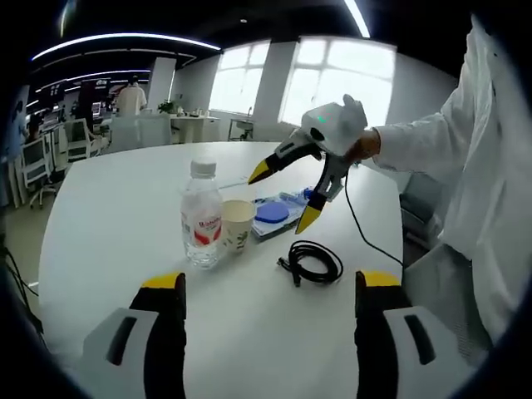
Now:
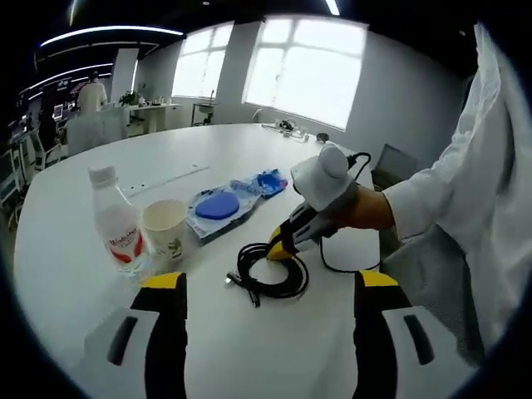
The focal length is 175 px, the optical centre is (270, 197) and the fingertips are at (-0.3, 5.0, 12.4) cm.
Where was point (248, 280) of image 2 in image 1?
[295, 265]
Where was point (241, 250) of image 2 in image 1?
[292, 244]
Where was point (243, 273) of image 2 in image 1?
[292, 260]
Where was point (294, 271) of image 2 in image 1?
[330, 264]
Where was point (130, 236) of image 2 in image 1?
[217, 221]
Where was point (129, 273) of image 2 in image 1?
[199, 256]
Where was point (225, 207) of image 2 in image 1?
[278, 213]
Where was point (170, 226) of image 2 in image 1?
[244, 220]
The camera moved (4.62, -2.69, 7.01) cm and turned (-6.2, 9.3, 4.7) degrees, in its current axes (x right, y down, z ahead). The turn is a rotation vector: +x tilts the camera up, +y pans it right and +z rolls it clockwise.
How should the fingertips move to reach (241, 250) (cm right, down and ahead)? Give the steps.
Same point in image 1: (292, 244)
Lens distortion: too large to triangulate
Estimated depth ≈ 28.1 cm
Right of the camera ≈ -4.9 cm
Down from the camera ≈ 8.8 cm
From the fingertips = (right, down, depth) − fingertips = (-4.9, 8.8, 28.1) − (-0.3, 5.0, 12.4) = (-4.6, 3.8, 15.7) cm
Between the fingers? no
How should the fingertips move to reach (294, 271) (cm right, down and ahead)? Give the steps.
Same point in image 1: (330, 264)
Lens distortion: too large to triangulate
Estimated depth ≈ 26.7 cm
Right of the camera ≈ 3.9 cm
Down from the camera ≈ 12.0 cm
From the fingertips = (right, down, depth) − fingertips = (3.9, 12.0, 26.7) − (-0.3, 5.0, 12.4) = (4.2, 7.0, 14.3) cm
Between the fingers? no
